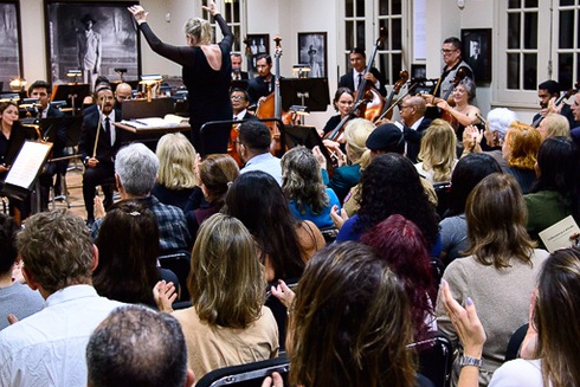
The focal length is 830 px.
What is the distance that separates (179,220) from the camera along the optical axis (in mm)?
4105

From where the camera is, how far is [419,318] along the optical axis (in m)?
2.67

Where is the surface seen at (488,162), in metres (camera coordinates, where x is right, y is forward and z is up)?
(0.95, 3.98, 0.15)

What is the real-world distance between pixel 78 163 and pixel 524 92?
6637 mm

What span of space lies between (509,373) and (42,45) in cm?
1472

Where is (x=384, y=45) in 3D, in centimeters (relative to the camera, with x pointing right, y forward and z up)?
(132, 1160, 208)

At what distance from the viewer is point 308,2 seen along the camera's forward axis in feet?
41.8

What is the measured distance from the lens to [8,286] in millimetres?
2970

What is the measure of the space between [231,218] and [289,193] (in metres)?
1.59

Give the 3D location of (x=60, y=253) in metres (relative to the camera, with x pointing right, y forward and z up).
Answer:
(-0.71, 2.62, -0.19)

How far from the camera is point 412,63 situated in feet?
36.6

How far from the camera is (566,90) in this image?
9.40 m

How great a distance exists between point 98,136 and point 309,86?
2.69 metres

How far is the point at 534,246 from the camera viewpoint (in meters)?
3.13

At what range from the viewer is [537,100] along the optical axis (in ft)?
32.0

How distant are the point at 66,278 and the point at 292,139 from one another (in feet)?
13.9

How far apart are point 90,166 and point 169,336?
6.52m

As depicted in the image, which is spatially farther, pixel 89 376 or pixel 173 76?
pixel 173 76

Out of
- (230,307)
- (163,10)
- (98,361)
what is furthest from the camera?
(163,10)

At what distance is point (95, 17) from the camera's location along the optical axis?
15717 mm

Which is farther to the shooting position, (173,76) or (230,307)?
(173,76)

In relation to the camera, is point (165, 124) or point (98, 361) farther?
point (165, 124)

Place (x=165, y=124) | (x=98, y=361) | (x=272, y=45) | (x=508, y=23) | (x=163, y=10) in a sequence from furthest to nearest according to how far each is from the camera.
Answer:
(x=163, y=10), (x=272, y=45), (x=508, y=23), (x=165, y=124), (x=98, y=361)
